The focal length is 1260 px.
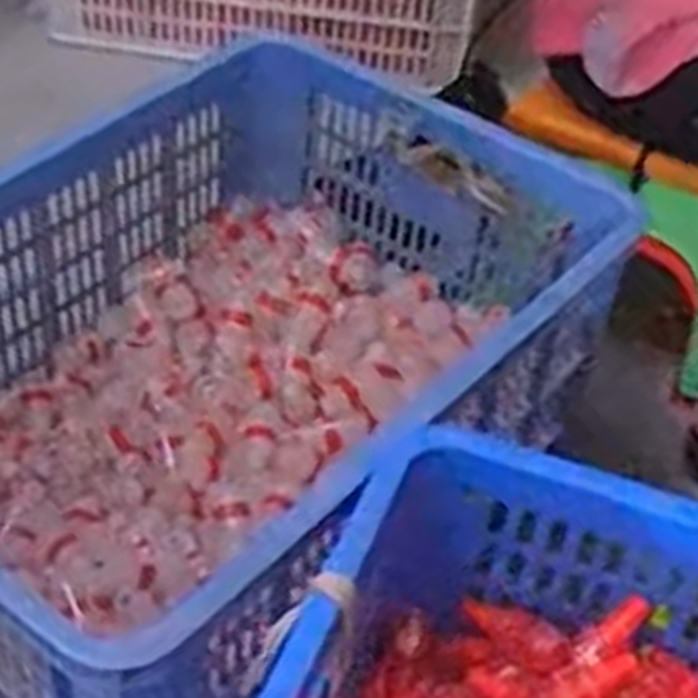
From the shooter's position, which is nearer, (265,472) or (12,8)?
(265,472)

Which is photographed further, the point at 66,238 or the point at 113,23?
the point at 113,23

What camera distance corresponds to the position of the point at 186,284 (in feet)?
3.907

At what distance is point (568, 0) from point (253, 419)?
0.472 m

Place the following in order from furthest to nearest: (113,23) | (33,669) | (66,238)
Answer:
(113,23) → (66,238) → (33,669)

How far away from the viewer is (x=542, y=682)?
2.719 ft

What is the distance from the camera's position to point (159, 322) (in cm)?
117.6

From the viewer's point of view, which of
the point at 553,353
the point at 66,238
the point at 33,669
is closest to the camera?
the point at 33,669

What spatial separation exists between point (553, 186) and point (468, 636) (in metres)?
0.436

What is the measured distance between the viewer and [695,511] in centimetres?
78.1

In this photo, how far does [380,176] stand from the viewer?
1.174m

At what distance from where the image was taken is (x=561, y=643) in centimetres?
85.2

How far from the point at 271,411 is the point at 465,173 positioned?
0.907ft

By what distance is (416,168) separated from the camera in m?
1.152

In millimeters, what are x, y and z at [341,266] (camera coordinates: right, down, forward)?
(-7, -79, 1211)

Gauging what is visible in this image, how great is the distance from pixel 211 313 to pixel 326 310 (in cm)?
10.7

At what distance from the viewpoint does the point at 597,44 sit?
1.071 meters

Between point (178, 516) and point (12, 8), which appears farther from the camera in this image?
point (12, 8)

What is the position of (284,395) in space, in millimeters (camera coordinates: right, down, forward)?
(-58, 41, 1125)

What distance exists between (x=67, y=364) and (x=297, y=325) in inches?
8.45

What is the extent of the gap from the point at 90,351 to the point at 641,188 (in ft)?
1.723

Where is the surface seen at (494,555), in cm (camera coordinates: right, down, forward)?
(9.7, 13.8, 86.0)

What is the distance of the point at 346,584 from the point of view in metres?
0.747
